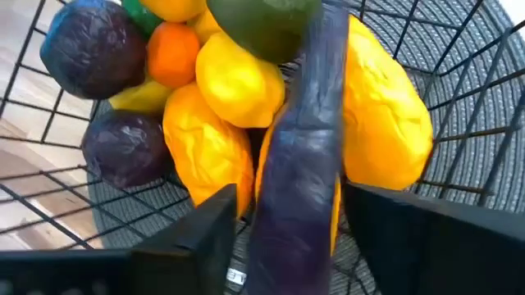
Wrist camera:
Q: Which horizontal direction in the frame leads the produce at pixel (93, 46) to the long purple aubergine?
[A] right
[B] left
A: A
Q: Thinking about the long purple aubergine, would the produce need to go farther away from the camera or closer to the camera to end up in the same spot?
[A] farther
[B] closer
A: B
Q: Which vertical image direction gets the gripper out of the way of the long purple aubergine?
[A] down
[B] up
A: B
